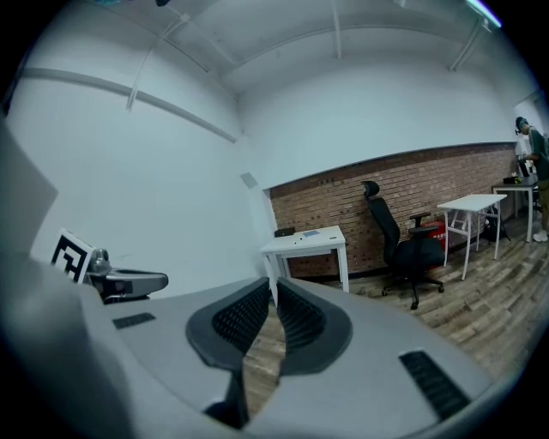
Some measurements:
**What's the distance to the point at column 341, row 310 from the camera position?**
About 5.5 cm.

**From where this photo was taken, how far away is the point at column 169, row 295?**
Roughly 58.7 cm from the viewpoint.

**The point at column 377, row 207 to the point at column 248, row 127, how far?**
The distance is about 196.0 cm.

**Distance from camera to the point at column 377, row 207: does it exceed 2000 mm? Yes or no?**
no

